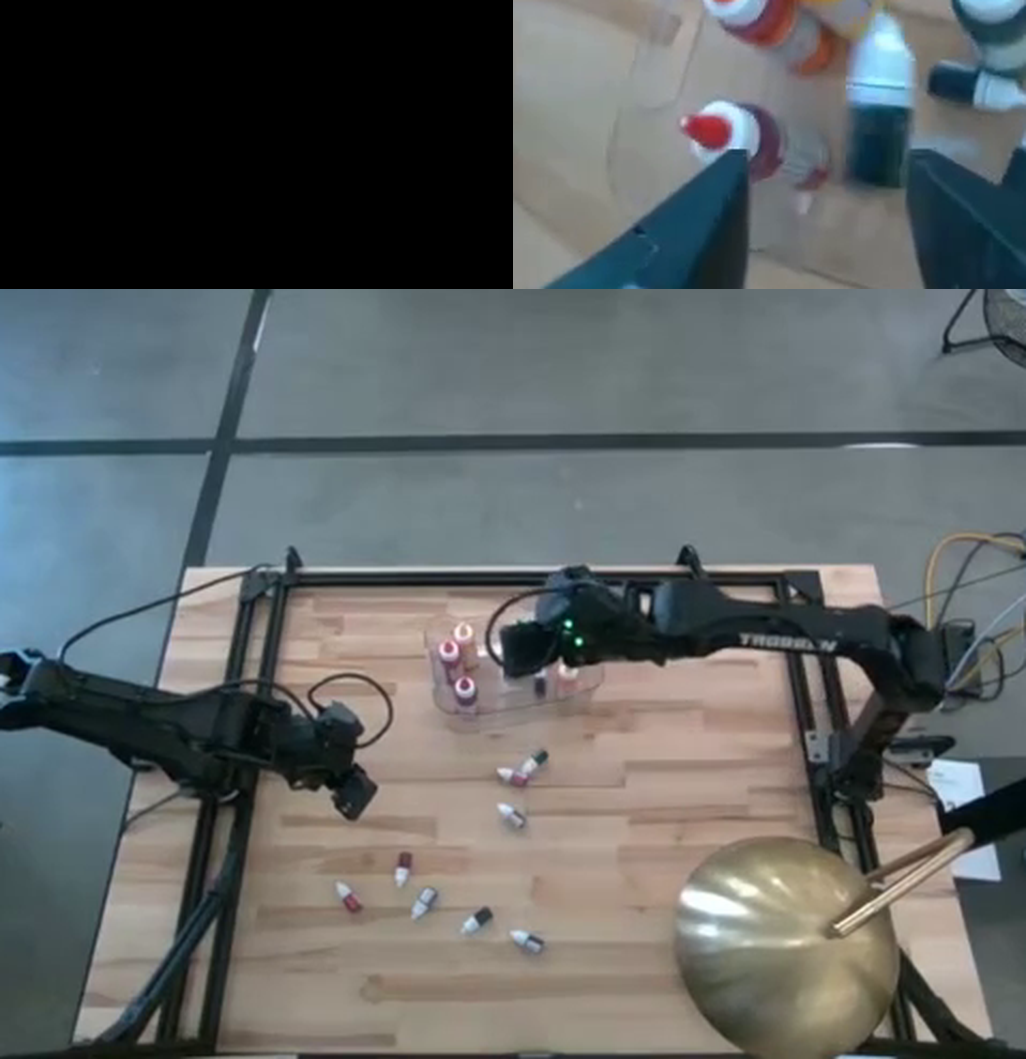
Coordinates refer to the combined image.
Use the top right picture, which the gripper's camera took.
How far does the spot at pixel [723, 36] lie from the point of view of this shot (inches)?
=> Roughly 15.1 in
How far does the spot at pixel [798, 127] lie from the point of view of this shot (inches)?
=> Roughly 13.8 in
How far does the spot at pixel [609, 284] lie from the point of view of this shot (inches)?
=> Roughly 2.5 in
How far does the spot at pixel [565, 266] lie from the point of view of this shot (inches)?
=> Roughly 16.1 in
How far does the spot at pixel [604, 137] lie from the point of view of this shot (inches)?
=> Roughly 16.2 in
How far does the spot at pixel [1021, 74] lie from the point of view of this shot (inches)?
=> Roughly 11.7 in
